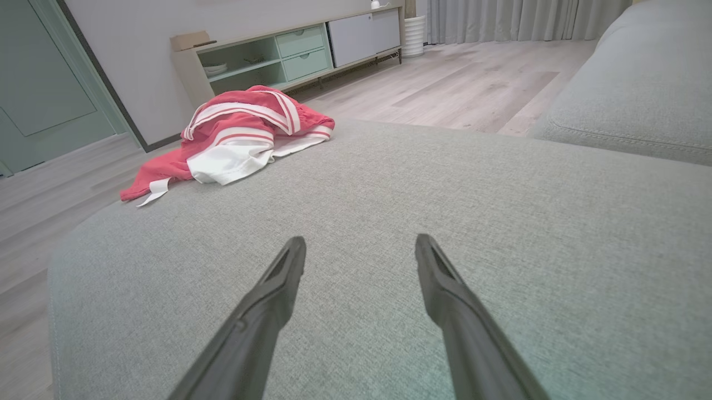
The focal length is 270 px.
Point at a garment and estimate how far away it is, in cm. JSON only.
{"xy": [239, 139], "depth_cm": 34.5}
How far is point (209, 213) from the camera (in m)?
0.281
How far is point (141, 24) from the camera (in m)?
1.511
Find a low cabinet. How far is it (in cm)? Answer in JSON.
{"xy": [290, 50], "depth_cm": 188.5}
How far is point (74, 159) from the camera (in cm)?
202.4
